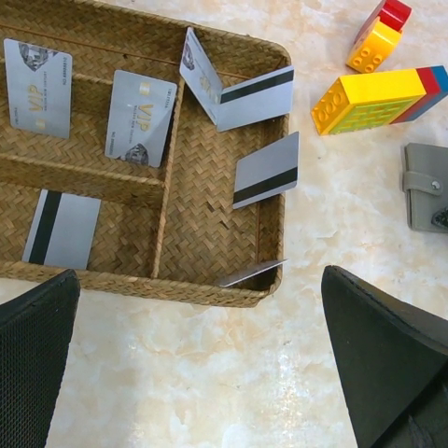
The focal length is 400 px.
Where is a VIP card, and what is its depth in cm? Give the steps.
Location: (142, 95)
Edges: (130, 160), (147, 76)
Span in the image = √((147 − 130)² + (160 − 76)²) = 86 px
Real span ≈ 8.2 cm
Distance = focal length × real span / span in the image = 400 × 8.2 / 86 = 38.1 cm
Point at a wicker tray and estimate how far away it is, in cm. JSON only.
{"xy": [175, 240], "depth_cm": 37.9}
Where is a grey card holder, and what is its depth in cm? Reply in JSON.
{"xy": [436, 163], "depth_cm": 45.6}
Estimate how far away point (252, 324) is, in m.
0.37
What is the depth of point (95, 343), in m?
0.34
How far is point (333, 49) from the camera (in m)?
0.49
